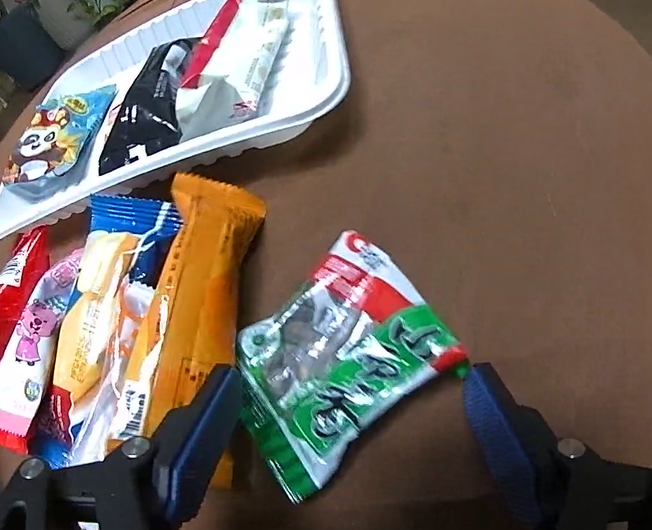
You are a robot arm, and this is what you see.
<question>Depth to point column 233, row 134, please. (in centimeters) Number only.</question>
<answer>16.4</answer>
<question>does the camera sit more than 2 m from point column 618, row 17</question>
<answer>No</answer>
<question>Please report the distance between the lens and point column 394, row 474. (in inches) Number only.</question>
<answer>4.7</answer>
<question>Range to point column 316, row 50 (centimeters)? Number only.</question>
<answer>20.3</answer>
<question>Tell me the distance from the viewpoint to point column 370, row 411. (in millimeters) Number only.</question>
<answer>119</answer>
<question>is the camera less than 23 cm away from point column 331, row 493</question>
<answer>Yes</answer>
